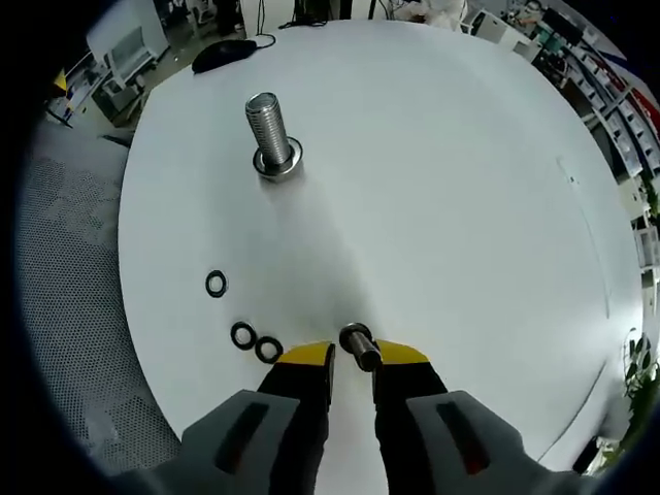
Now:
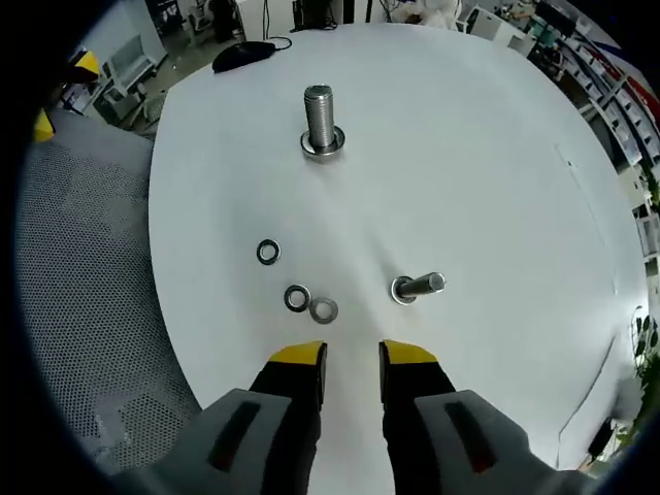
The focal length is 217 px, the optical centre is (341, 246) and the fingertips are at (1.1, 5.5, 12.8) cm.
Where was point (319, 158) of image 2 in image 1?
[272, 177]
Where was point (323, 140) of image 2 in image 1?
[277, 157]
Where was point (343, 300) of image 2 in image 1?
[288, 333]
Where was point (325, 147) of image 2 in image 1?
[280, 165]
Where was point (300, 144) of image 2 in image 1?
[253, 162]
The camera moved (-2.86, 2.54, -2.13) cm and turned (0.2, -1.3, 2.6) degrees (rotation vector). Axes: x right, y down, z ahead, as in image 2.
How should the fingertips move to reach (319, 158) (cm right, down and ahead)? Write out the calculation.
Same point in image 1: (272, 177)
Lens distortion: small
With the camera's turn undone = (272, 177) rotated by (-0.2, 1.3, -2.6) degrees = (274, 181)
Disparity in x = 274 - 319 = -45 px
Pixels from centre = 274 - 341 = -67 px
Depth = (focal length * move right - pixels from centre * move ahead) / disparity = (217 * (-2.86) - (-67) * (-2.13)) / (-45) = (-620.62 - 142.71) / (-45) = -763.33 / (-45) = 17.0 cm
Right of the camera ~ -1.9 cm
Down from the camera ~ -7.3 cm
From the fingertips = (right, down, depth) - fingertips = (-1.9, -7.3, 17.0) - (1.1, 5.5, 12.8) = (-3.0, -12.8, 4.2) cm
Between the fingers? no
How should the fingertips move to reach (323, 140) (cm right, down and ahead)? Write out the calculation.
Same point in image 1: (277, 157)
Lens distortion: too large to triangulate
Estimated depth ~ 15.4 cm
Right of the camera ~ -1.4 cm
Down from the camera ~ -8.2 cm
From the fingertips = (right, down, depth) - fingertips = (-1.4, -8.2, 15.4) - (1.1, 5.5, 12.8) = (-2.5, -13.7, 2.6) cm
Between the fingers? no
